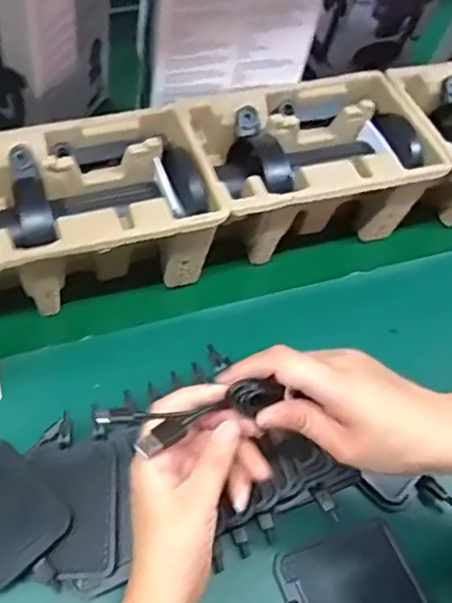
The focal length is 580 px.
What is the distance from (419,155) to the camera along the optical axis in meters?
0.59

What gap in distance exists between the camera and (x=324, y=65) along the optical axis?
78.8 cm

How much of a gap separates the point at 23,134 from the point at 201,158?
0.16 m

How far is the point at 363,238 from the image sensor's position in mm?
644

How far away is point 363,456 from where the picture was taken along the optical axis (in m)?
0.35

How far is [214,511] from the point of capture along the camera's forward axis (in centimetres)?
33.6

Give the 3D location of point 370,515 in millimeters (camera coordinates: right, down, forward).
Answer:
(109, 170, 473)

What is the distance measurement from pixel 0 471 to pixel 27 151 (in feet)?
0.91

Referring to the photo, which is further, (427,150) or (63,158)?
(427,150)

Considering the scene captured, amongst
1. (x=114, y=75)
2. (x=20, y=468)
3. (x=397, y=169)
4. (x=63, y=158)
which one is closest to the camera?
(x=20, y=468)

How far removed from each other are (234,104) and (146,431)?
0.37 metres

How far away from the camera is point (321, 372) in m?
0.34

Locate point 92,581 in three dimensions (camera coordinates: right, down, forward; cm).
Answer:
(-9.6, 19.9, 39.1)

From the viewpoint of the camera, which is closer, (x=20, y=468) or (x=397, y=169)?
(x=20, y=468)

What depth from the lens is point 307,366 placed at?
344 mm

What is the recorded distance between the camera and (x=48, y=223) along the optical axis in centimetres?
46.7

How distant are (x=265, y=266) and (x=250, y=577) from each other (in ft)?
1.00

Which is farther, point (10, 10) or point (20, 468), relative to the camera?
point (10, 10)

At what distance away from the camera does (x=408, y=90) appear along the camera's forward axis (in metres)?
0.64

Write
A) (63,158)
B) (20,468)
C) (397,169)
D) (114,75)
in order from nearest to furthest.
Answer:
(20,468), (63,158), (397,169), (114,75)

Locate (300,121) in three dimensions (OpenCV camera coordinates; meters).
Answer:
(0.066, -0.176, 0.602)

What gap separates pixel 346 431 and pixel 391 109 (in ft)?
1.26

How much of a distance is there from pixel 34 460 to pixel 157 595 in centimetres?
16.3
